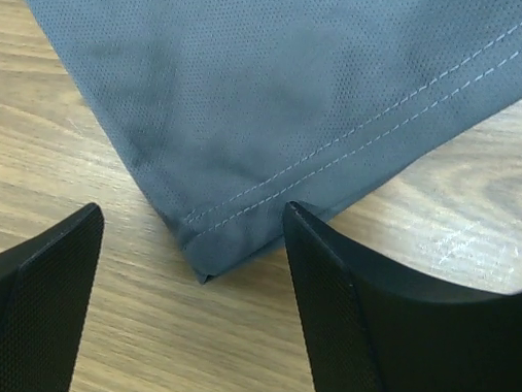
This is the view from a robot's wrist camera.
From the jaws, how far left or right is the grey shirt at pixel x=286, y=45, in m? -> 0.035 to the right
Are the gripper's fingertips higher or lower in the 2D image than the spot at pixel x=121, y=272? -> Higher
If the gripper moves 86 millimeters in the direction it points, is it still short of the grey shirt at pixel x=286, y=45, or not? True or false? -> False
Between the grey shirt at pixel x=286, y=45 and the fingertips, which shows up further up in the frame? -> The grey shirt at pixel x=286, y=45
